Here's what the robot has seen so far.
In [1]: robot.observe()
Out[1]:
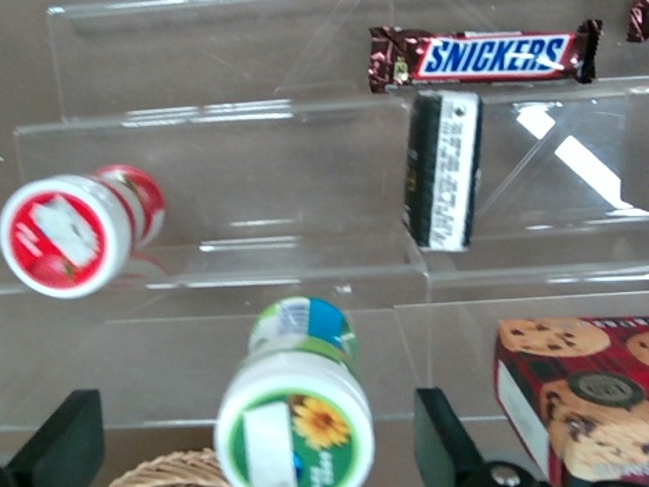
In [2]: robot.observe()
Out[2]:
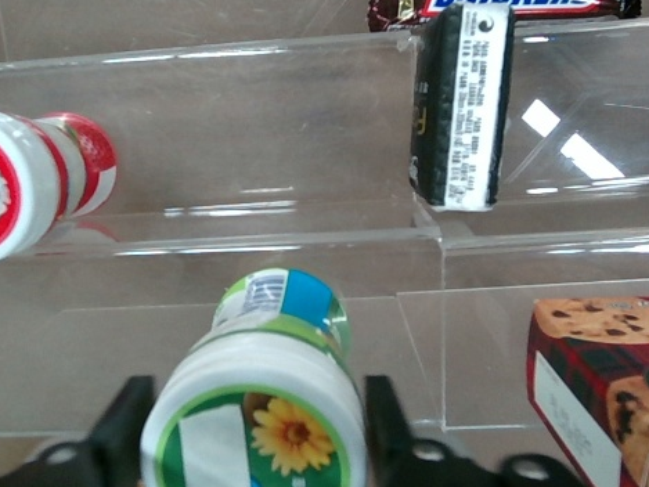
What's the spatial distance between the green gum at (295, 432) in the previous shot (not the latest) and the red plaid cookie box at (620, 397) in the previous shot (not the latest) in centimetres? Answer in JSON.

{"estimate_cm": 11.6}

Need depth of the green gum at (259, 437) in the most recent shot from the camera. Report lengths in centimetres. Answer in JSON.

{"estimate_cm": 12.4}

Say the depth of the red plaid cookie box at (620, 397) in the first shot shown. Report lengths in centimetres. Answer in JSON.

{"estimate_cm": 19.7}

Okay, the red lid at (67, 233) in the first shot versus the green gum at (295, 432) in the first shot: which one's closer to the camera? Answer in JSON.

{"estimate": "green gum"}

